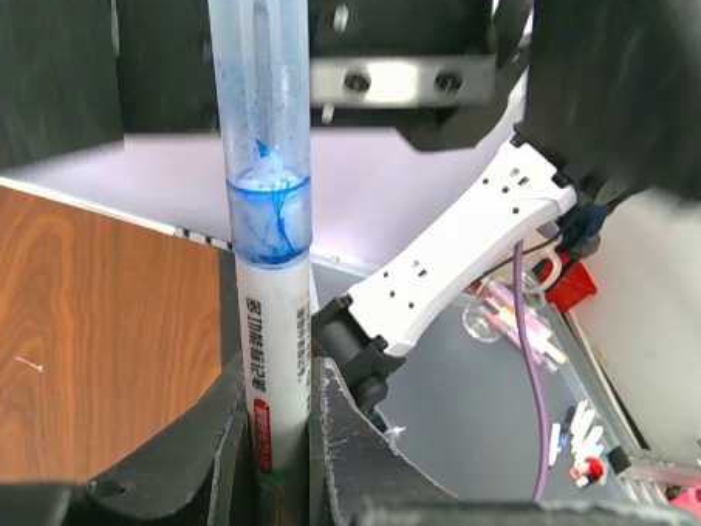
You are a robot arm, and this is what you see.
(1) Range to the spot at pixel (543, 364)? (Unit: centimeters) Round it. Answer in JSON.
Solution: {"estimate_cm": 92}
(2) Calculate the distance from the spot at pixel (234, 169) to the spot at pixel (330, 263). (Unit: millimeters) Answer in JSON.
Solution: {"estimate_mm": 747}
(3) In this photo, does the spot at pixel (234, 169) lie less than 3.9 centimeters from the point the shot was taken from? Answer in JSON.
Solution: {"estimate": false}
